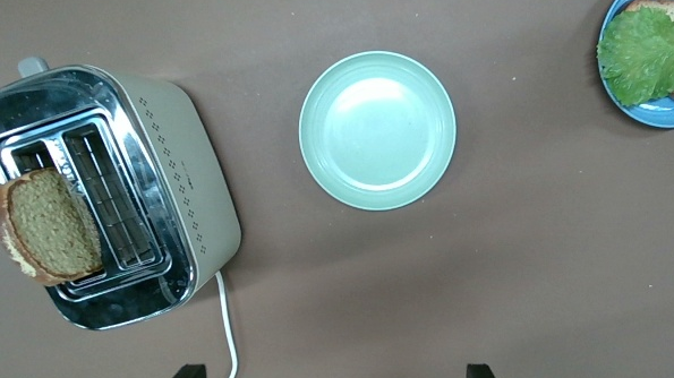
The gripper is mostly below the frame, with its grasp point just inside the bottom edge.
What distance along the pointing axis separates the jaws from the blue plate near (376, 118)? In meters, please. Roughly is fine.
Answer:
0.42
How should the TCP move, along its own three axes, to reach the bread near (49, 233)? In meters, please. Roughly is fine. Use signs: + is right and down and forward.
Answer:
[-0.28, -0.02, +0.24]
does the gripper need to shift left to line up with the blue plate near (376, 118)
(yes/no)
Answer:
no
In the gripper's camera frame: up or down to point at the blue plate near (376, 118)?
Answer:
up
